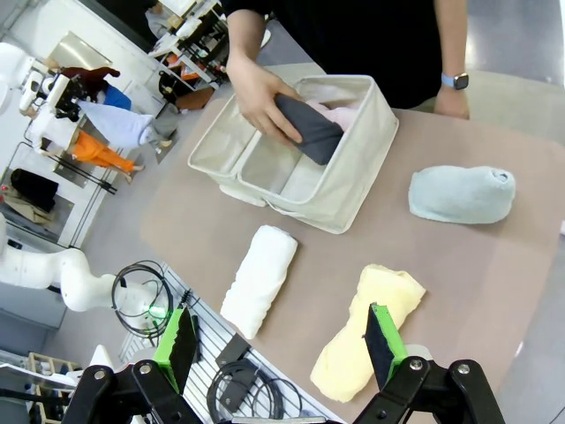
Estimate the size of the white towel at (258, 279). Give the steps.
Real size ≈ 20.5 cm
Opposite edges: (236, 325), (282, 231)
Size in the image = √((282 - 236)² + (325 - 231)²) = 105 px
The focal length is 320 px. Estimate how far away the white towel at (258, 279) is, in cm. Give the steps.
Distance = focal length · real size / size in the image = 320 · 20.5 / 105 = 62.5 cm
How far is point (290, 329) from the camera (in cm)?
59.9
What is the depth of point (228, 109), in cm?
84.5
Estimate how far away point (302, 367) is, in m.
0.55
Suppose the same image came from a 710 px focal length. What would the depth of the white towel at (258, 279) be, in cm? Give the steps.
Distance = focal length · real size / size in the image = 710 · 20.5 / 105 = 138.6 cm
